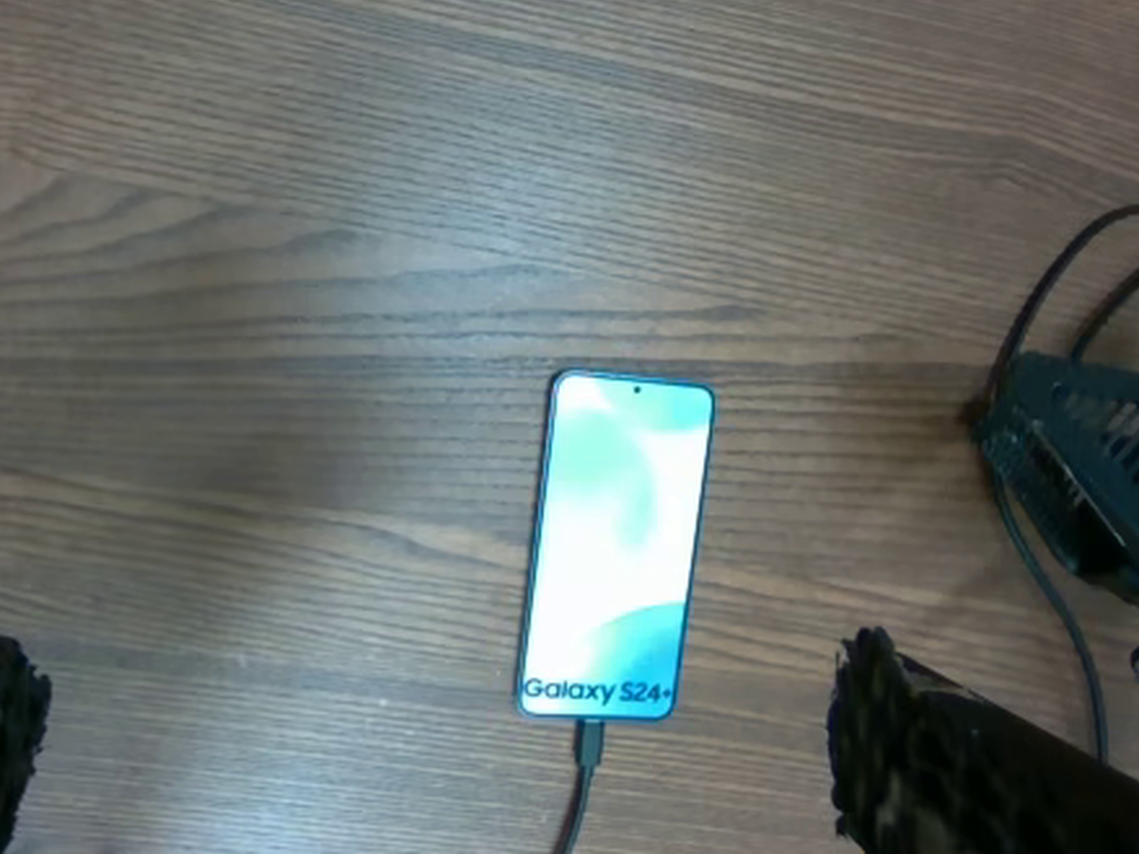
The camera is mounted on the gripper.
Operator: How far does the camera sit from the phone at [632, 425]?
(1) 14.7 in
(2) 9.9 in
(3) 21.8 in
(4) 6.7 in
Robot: 1
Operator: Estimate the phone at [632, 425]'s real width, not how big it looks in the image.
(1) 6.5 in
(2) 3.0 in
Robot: 2
